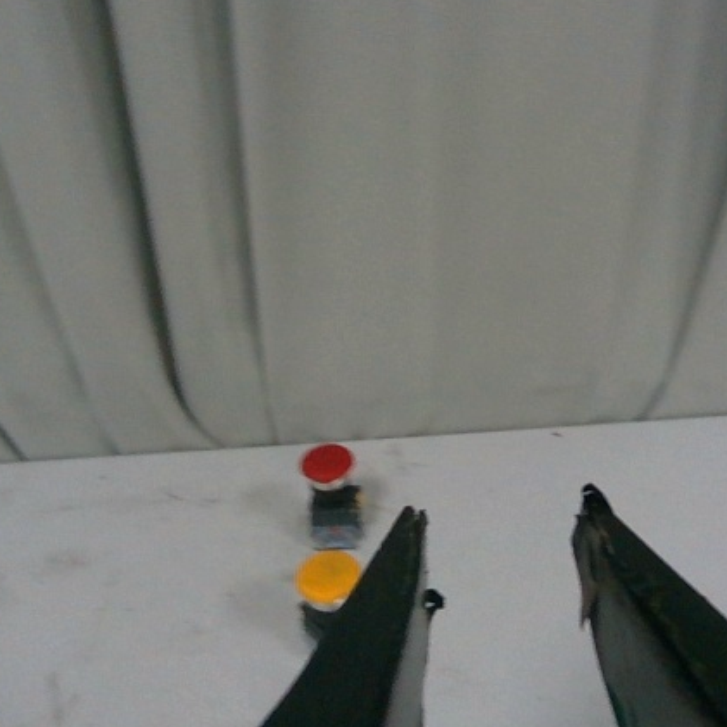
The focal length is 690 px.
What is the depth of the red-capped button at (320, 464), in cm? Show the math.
True size ≈ 3.6 cm
Edge pixels: (301, 464), (353, 464)
Size in pixels = 353 − 301 = 52 px
Distance = focal length × true size ÷ size in pixels = 690 × 3.6 ÷ 52 = 47.8 cm
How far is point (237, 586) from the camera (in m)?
0.483
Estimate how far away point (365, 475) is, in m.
0.579
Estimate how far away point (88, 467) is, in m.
0.600
